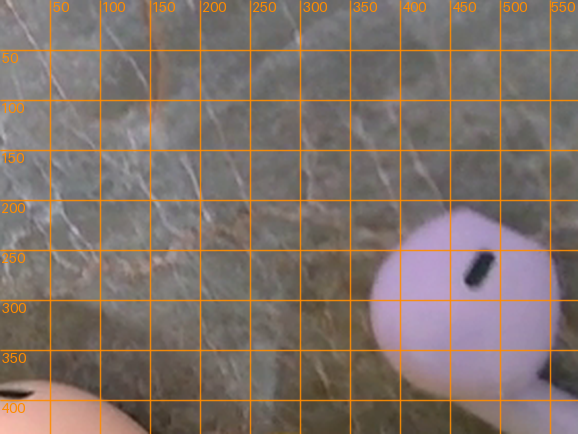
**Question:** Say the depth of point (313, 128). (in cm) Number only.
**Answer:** 8.1

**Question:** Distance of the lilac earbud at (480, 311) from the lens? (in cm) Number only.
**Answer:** 6.7

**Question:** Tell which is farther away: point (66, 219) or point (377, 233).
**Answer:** point (66, 219)

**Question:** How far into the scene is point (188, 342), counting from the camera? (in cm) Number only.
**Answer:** 9.9

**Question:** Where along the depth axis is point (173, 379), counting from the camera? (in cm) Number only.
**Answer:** 10.3

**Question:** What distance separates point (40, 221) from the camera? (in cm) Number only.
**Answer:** 10.5

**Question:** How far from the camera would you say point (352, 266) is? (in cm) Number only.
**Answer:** 8.4

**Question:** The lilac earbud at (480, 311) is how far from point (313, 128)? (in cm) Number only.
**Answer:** 2.5

